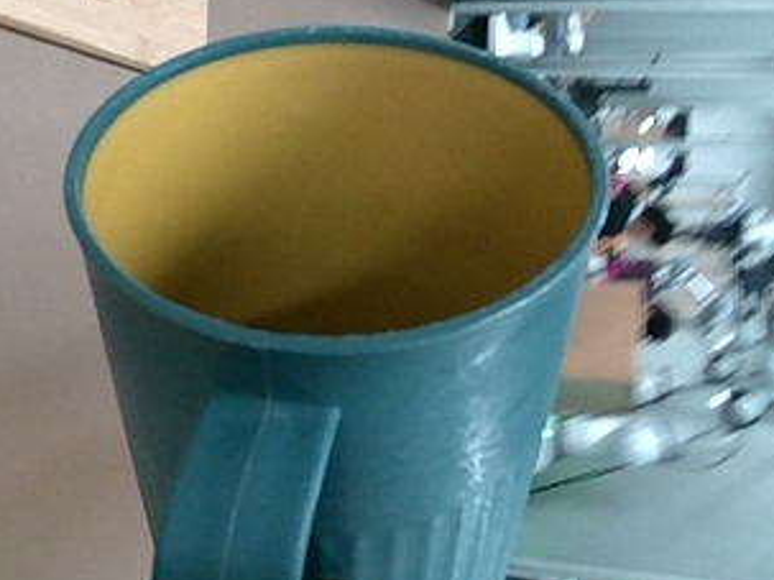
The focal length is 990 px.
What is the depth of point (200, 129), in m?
0.170
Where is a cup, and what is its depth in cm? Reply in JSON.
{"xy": [333, 223], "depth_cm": 18.8}
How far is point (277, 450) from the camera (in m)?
0.120
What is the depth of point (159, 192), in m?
0.168
